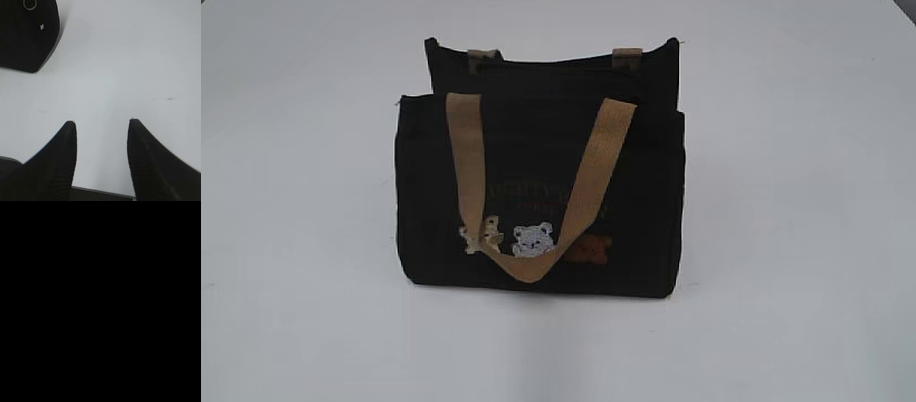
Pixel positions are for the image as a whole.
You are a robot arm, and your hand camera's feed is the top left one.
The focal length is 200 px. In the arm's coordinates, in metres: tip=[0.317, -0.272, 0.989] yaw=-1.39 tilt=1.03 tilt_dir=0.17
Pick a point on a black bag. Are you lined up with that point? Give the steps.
Black bag: at (16, 33)
Going straight down, the gripper lands at: (98, 194)
Gap right in the image ≈ -0.151 m
Gap up in the image ≈ 0.261 m
Image right, in the arm's axes = (cos(yaw), sin(yaw)) = (cos(-1.39), sin(-1.39)) = (0.180, -0.984)
Image up, in the arm's axes = (-sin(yaw), cos(yaw)) = (0.984, 0.180)
Move = gap right · image right + gap up · image up = -0.151 · (0.180, -0.984) + 0.261 · (0.984, 0.180) = (0.230, 0.196) m
Target = tip + move = (0.317, -0.272) + (0.230, 0.196) = (0.547, -0.076) m
Length of the move = √(0.230² + 0.196²) = 0.302 m
Lined up (within 0.02 m)? 0.302 ≥ 0.02, so no
